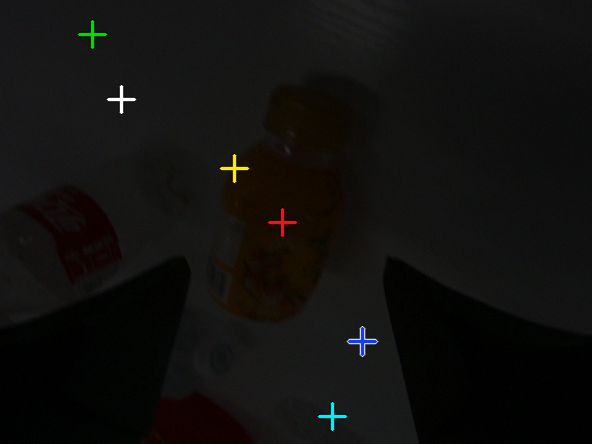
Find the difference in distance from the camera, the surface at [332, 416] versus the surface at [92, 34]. 10.9 cm.
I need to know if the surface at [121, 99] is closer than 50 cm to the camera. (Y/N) Y.
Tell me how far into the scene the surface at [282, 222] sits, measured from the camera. 16.9 cm.
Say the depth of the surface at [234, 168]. 17.7 cm.
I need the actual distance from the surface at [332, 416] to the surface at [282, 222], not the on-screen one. 25.3 cm.
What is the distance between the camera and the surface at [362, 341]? 26.5 cm.
